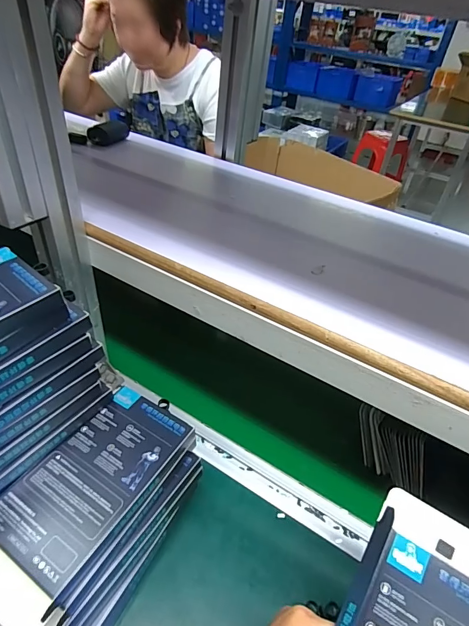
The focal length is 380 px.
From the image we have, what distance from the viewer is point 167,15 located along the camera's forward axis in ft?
2.949

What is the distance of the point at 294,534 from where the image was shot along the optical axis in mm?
413

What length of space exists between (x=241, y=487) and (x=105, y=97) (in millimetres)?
1167

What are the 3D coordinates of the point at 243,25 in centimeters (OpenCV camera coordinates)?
(1.2, -39.7, 53.0)

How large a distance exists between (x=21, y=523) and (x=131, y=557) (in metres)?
0.098

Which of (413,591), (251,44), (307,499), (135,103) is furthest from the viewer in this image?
(135,103)

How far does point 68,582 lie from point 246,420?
1.211 ft

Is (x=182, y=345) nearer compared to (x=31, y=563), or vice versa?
(x=31, y=563)

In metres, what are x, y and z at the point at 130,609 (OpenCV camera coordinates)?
(-0.095, 0.271, 0.351)

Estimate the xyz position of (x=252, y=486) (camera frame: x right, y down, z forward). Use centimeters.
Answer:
(2.2, 20.4, 45.0)

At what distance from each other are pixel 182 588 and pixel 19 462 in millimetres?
193

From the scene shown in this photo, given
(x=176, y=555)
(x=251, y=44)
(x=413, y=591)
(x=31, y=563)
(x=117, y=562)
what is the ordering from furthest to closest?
1. (x=251, y=44)
2. (x=176, y=555)
3. (x=117, y=562)
4. (x=31, y=563)
5. (x=413, y=591)

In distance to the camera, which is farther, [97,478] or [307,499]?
[307,499]

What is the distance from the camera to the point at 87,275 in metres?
0.457

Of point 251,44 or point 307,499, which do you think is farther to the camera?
point 251,44

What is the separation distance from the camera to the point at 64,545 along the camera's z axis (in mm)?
294

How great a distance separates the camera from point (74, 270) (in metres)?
0.437

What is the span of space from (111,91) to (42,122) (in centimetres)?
94.9

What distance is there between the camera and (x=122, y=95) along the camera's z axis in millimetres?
1146

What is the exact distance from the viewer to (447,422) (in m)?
0.308

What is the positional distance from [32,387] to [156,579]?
22.1 cm

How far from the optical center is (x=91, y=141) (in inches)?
24.68

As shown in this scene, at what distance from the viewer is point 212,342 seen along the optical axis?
59.7cm
